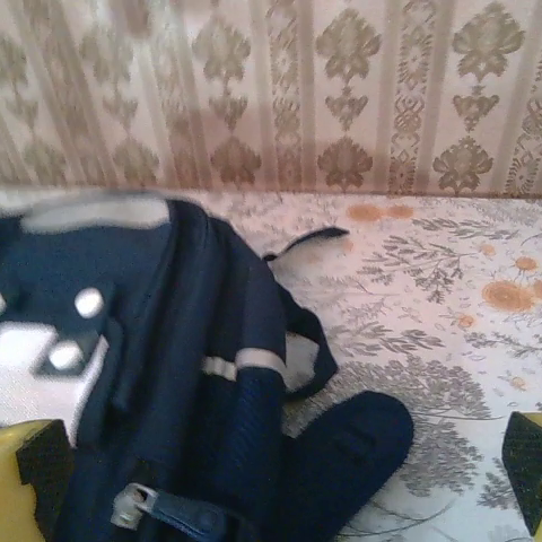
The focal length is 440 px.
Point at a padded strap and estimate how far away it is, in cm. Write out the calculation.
Pixel: (351, 451)
Edge pixels: (294, 437), (367, 502)
Size in pixels = sqrt((367 - 294)^2 + (502 - 437)^2) = 98 px
True size ≈ 5.4 cm
Distance from the camera = focal length * true size / size in pixels = 440 * 5.4 / 98 = 24.2 cm
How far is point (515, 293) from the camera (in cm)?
38.9
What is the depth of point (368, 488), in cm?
25.0
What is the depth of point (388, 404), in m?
0.280
